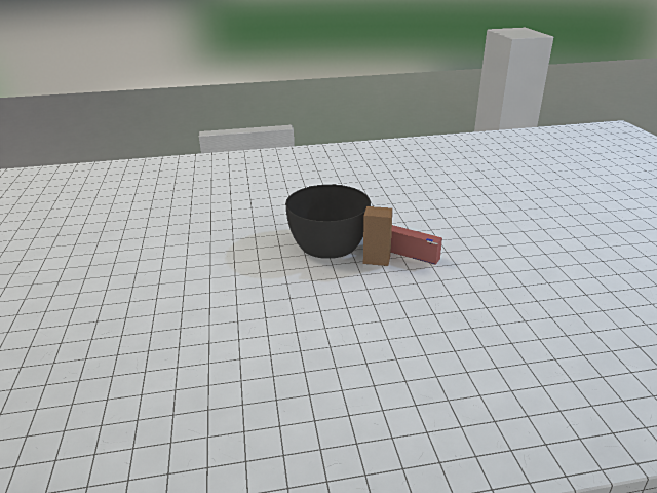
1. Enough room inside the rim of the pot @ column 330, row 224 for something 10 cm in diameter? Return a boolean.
true
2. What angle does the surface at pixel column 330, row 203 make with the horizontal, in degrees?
79 deg
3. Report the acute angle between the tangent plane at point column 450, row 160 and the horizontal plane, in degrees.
0 deg
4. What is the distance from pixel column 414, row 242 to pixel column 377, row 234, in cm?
8 cm
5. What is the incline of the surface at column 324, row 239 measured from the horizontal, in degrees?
80 deg
